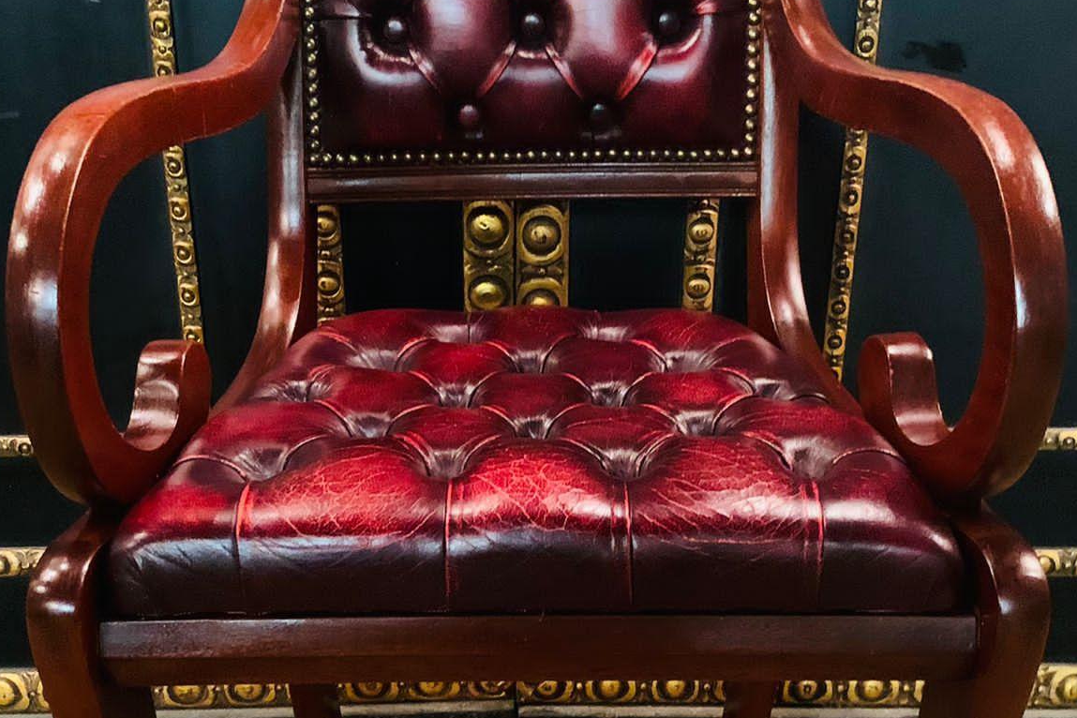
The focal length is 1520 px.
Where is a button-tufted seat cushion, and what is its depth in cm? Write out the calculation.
Pixel: (534, 480)
Opposite edges: (126, 520), (914, 480)
Size in pixels = sqrt((914 - 126)**2 + (520 - 480)**2) = 789 px
Physical size ~ 45.1 cm
Distance = focal length * physical size / size in pixels = 1520 * 45.1 / 789 = 86.9 cm
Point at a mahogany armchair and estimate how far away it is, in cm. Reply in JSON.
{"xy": [538, 410], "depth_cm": 101.5}
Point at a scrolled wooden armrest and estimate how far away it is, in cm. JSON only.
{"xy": [979, 179], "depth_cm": 84.3}
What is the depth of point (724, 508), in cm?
85.0
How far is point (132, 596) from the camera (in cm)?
86.1
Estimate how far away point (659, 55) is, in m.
1.256
